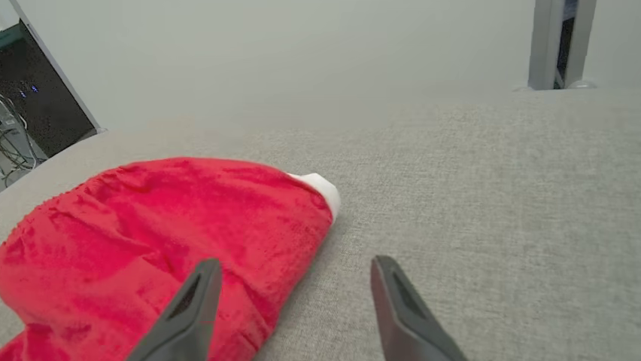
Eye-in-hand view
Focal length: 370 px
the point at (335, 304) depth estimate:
159 mm
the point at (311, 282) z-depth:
172 mm
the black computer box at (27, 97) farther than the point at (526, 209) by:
955 mm
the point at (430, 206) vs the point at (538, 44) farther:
the point at (538, 44)
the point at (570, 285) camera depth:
145 mm
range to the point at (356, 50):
567 mm
